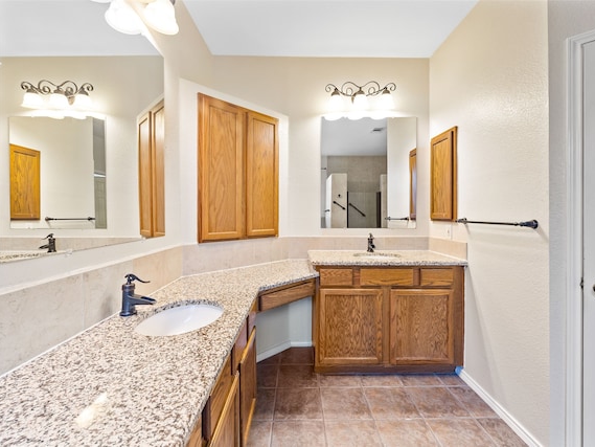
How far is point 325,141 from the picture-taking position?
267 centimetres

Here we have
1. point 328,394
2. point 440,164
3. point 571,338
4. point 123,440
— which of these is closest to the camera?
point 123,440

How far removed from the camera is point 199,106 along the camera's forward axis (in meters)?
2.04

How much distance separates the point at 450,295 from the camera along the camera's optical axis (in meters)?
2.18

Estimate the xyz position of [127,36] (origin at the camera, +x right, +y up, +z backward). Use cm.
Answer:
(-79, 87, -134)

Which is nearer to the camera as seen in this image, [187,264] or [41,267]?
[41,267]

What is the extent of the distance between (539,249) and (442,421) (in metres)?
1.16

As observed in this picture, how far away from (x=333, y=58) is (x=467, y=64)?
1.12 m

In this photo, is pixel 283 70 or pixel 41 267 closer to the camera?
pixel 41 267

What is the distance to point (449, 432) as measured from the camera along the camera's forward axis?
166 cm

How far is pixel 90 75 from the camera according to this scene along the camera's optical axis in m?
1.10

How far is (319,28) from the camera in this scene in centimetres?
223

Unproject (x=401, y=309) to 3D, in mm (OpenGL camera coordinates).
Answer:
(794, -657, -2193)

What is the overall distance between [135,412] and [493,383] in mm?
2118

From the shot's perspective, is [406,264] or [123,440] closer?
[123,440]

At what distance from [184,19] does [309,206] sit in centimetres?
170

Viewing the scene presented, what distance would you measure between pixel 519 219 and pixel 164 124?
2.13 metres

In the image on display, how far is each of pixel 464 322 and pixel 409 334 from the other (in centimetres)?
42

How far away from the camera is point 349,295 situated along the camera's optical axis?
2.20 m

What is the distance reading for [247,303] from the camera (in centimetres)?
142

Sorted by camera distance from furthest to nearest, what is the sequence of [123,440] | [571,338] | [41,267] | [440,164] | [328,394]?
[440,164], [328,394], [571,338], [41,267], [123,440]

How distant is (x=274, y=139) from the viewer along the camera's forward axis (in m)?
2.51

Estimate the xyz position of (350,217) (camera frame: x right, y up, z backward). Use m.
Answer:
(0.51, 0.06, -2.72)
